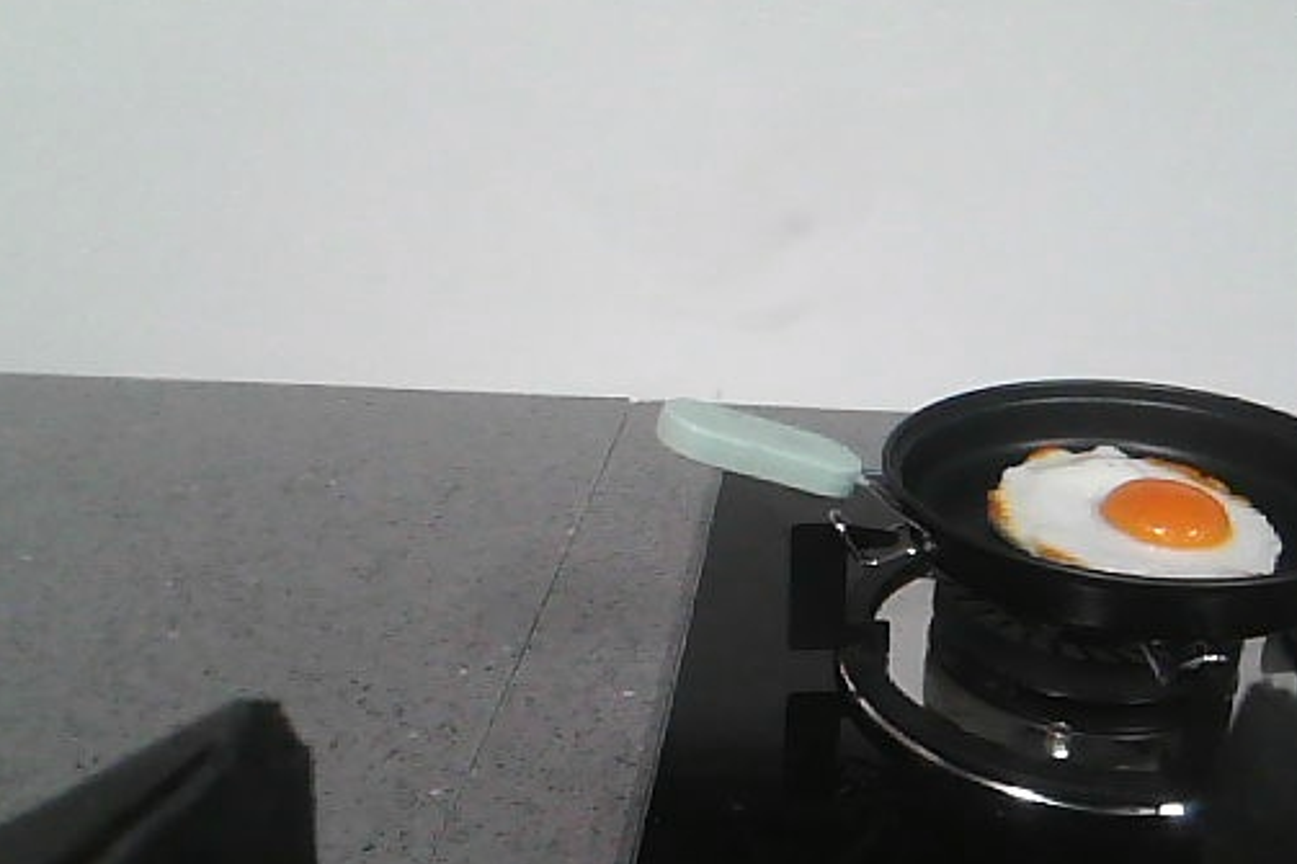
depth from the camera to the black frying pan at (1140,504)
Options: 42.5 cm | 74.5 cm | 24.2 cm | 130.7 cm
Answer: 42.5 cm
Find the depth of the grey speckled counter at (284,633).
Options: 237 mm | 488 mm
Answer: 488 mm
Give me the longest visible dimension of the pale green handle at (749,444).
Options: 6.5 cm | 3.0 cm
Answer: 6.5 cm
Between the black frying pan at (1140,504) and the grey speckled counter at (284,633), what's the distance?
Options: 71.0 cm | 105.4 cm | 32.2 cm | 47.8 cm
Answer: 32.2 cm
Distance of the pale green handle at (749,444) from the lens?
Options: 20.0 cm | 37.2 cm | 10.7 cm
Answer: 37.2 cm
